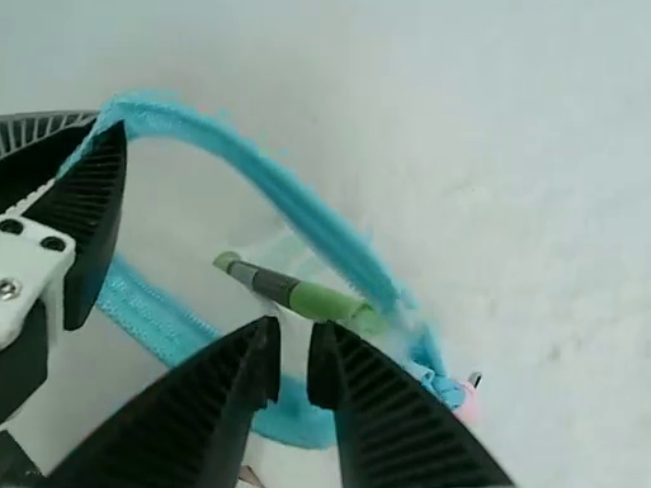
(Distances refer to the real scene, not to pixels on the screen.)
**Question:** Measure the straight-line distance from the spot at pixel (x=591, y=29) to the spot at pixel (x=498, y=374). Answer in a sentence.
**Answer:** The segment joining the spot at pixel (x=591, y=29) and the spot at pixel (x=498, y=374) has a length of 21.8 cm.

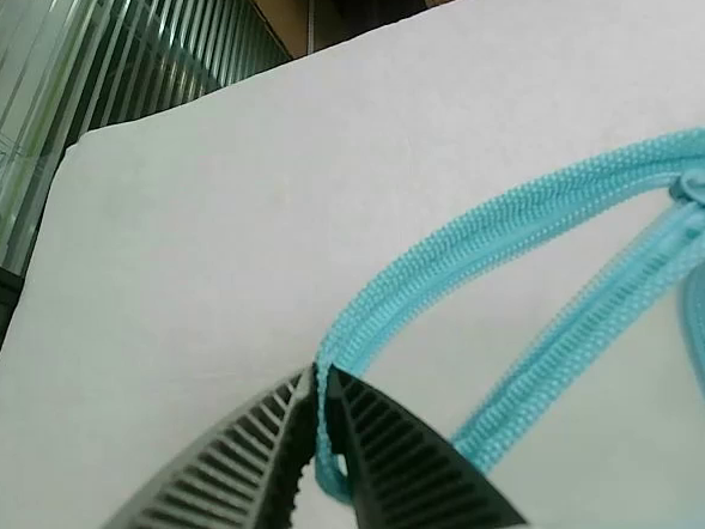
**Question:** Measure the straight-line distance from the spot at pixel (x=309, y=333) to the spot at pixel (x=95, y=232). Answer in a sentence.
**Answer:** The segment joining the spot at pixel (x=309, y=333) and the spot at pixel (x=95, y=232) has a length of 20.1 cm.

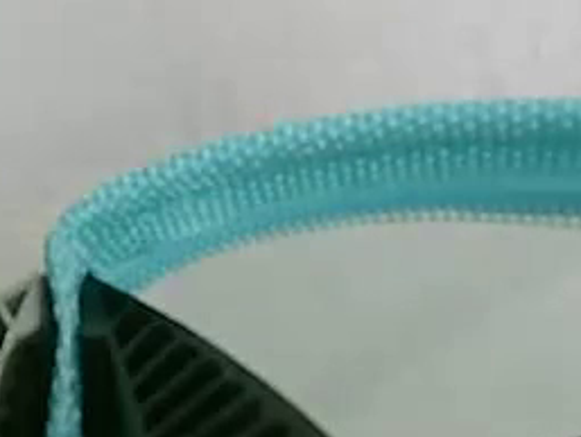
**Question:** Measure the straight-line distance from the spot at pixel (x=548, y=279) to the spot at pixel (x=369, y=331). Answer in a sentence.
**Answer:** The segment joining the spot at pixel (x=548, y=279) and the spot at pixel (x=369, y=331) has a length of 4.8 cm.

